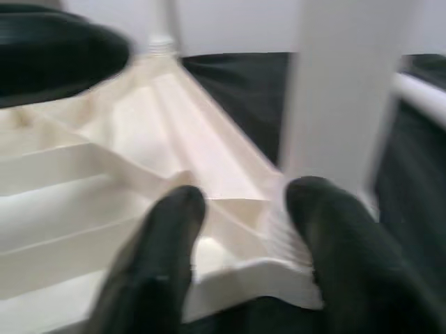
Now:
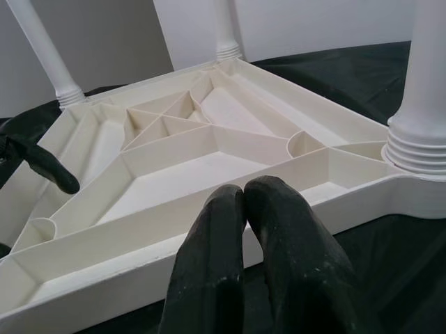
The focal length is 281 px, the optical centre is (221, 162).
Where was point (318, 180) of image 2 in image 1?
hidden
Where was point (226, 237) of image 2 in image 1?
on the gripper
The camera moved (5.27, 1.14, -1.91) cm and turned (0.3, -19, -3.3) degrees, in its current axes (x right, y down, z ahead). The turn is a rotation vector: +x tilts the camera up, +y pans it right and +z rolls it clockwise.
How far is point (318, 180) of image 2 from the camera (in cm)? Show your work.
Match in image 1: hidden, so can't triangulate
Estimated depth ~ 21.2 cm
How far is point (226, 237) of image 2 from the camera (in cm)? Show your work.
Match in image 1: it moves with the camera, so can't triangulate
Estimated depth ~ 6.5 cm
